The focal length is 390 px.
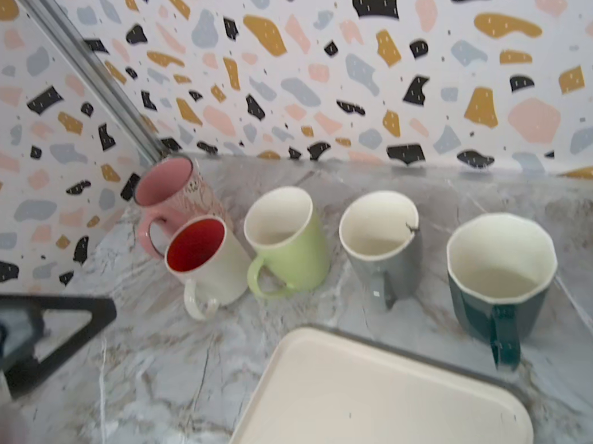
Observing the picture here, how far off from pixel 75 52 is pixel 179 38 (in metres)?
0.21

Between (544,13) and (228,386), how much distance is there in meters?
0.49

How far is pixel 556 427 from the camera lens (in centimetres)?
29.2

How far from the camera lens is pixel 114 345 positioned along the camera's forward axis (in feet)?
1.81

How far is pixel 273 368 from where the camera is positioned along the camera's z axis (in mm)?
427

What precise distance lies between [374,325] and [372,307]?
0.02 meters

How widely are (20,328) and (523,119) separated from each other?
50.5cm

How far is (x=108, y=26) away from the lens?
2.201 ft

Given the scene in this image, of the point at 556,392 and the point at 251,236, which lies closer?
the point at 556,392

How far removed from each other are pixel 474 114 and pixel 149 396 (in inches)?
20.42

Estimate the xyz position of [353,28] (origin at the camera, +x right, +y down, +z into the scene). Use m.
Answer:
(0.072, -0.213, 0.481)

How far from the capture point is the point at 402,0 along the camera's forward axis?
0.43 meters

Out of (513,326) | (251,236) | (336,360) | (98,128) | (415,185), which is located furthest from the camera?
(98,128)

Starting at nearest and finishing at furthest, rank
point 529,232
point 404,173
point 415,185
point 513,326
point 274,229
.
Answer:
point 513,326 → point 529,232 → point 274,229 → point 415,185 → point 404,173

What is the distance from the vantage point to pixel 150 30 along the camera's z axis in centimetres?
63.8

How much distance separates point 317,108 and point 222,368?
0.37 m

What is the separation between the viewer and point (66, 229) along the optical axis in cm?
74.2

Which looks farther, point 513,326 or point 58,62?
point 58,62

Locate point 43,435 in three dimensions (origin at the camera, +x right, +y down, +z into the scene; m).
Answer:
(-0.313, 0.252, 0.502)

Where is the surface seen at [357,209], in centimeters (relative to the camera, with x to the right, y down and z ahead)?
(6.6, -1.0, 40.4)

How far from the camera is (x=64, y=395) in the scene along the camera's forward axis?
0.53m

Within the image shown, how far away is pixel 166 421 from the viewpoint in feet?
1.46

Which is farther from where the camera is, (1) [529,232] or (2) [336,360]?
(2) [336,360]
